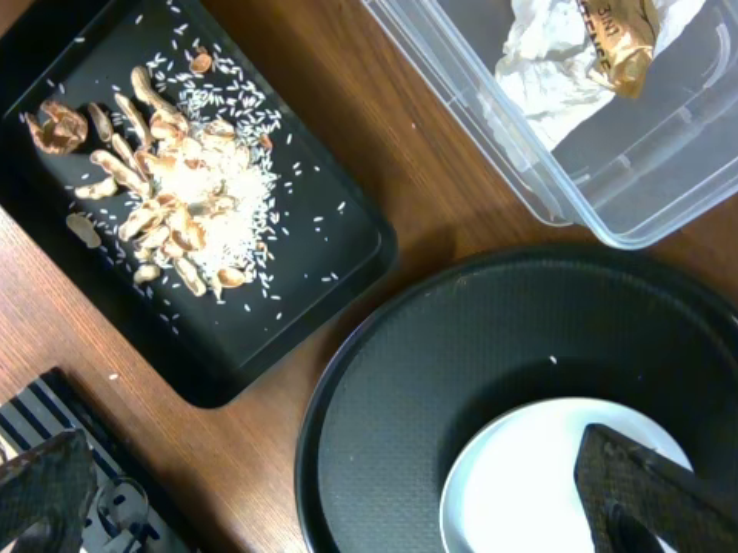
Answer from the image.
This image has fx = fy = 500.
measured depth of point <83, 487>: 89 mm
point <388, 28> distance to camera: 332 mm
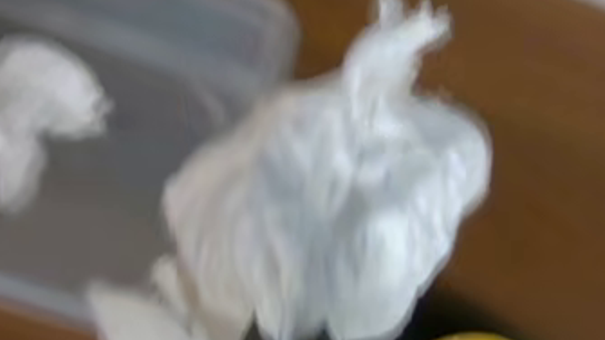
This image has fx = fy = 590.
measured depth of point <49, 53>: 351 mm
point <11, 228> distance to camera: 342 mm
